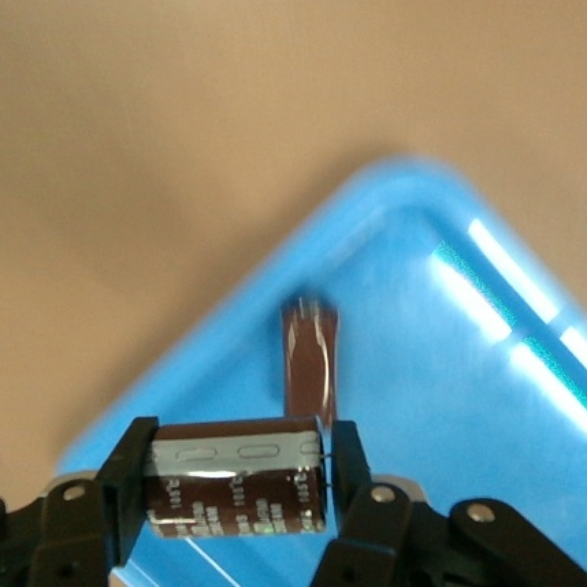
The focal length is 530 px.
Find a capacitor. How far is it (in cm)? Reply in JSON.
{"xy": [227, 478], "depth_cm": 13.4}
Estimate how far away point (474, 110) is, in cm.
25.2
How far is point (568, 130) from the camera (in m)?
0.25
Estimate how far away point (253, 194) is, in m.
0.27
